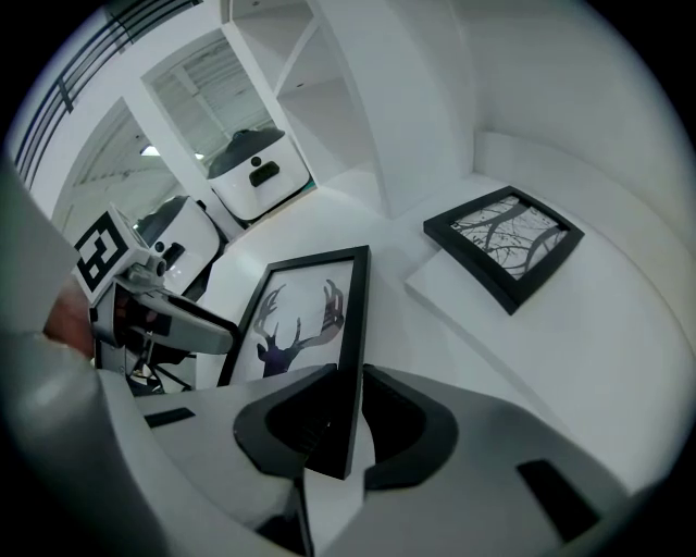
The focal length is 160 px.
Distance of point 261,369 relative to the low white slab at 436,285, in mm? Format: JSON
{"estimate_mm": 180}
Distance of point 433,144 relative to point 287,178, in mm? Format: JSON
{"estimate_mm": 881}
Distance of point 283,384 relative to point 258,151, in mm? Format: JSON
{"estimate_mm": 1013}
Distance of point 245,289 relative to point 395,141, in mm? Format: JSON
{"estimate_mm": 297}
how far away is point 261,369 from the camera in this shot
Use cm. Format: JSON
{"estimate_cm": 14.1}
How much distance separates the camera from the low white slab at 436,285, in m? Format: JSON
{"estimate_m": 0.126}
